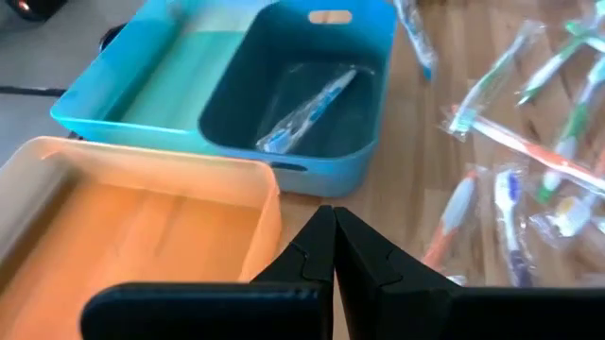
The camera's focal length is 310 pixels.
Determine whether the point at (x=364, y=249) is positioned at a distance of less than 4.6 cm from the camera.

no

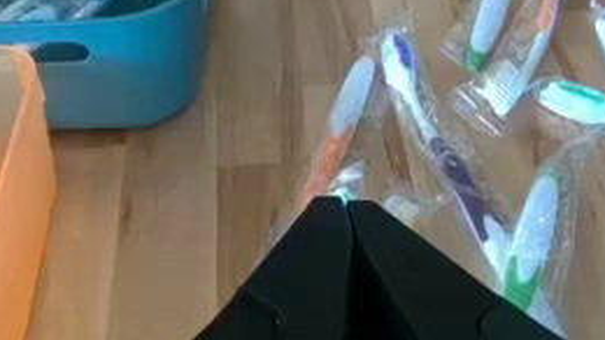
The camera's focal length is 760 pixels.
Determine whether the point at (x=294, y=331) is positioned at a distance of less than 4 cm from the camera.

no

